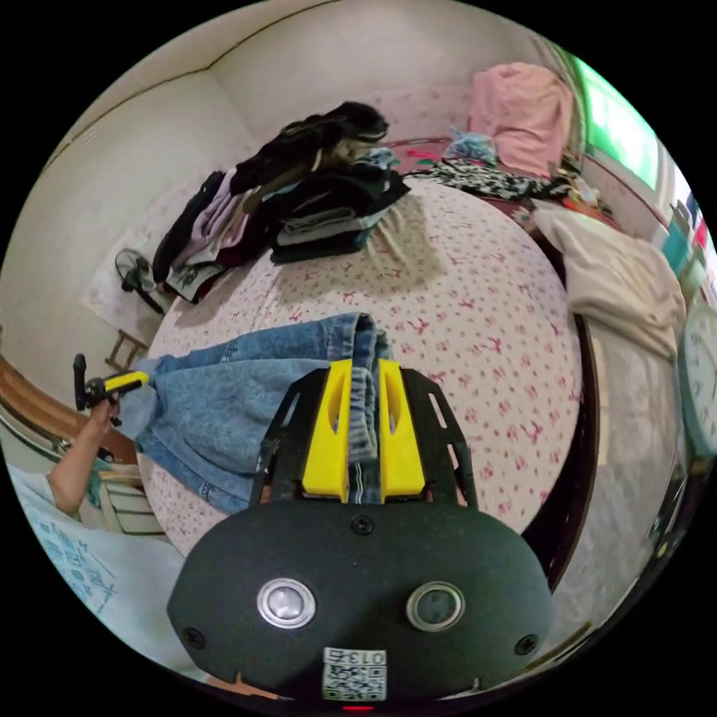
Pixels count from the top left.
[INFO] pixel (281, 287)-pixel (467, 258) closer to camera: Pixel (467, 258).
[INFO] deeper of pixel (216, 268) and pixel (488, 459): Pixel (216, 268).
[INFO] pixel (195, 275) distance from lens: 61.0 cm.
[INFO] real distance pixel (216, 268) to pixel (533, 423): 102.5 cm.
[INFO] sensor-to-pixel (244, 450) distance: 28.2 cm.
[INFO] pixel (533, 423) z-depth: 24.2 cm.
